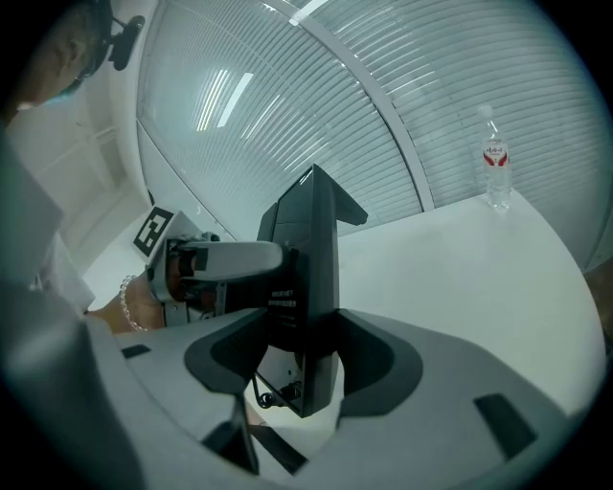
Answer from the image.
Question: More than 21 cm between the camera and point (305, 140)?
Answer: yep

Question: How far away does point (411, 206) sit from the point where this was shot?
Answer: Looks like 41.5 cm.

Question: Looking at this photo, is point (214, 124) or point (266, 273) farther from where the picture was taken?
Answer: Point (214, 124) is deeper.

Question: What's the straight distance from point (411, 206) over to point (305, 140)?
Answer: The distance is about 41.2 cm.

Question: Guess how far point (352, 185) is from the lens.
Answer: 45.9 cm from the camera.

